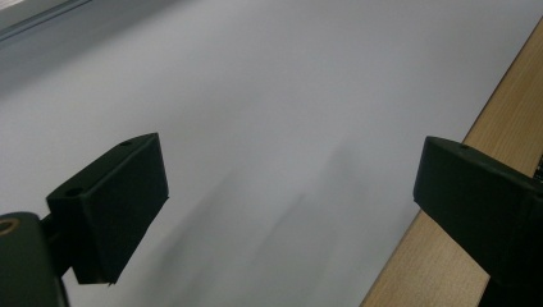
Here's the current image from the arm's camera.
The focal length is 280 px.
Prompt: the depth at the pale mat seen at x=288, y=77? I need it in centimetres. A rough figure will do.
Response: Depth: 17 centimeters.

Prompt: How far away from the viewer does the wooden strip seen at x=506, y=96 sit? I need it in centimetres. A rough figure will do.
Response: Maybe 18 centimeters.

Prompt: In this image, which is closer: the point at x=235, y=155 or the point at x=328, y=42?
Response: Pretty sure it's the point at x=235, y=155.

Prompt: the point at x=479, y=44 vs the point at x=432, y=201, which is further away
Response: The more distant is the point at x=479, y=44.

